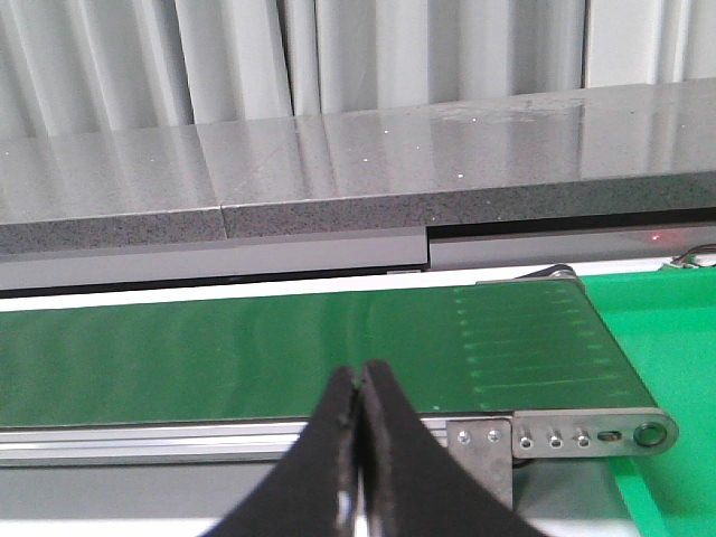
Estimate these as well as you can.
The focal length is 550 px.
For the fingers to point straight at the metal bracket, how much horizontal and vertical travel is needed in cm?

Needs 6.2 centimetres right and 12.7 centimetres down to point at the metal bracket.

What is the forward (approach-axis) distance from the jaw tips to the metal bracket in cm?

Still 14.5 centimetres.

